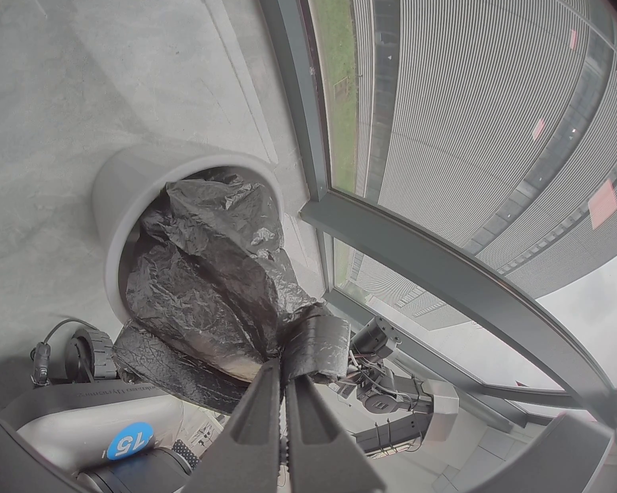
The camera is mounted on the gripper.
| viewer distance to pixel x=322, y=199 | 82 cm |
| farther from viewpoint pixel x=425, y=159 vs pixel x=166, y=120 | pixel x=425, y=159 |
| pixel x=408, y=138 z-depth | 46 cm |
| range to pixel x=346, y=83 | 42 cm |
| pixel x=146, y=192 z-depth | 11 cm |
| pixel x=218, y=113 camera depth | 33 cm |
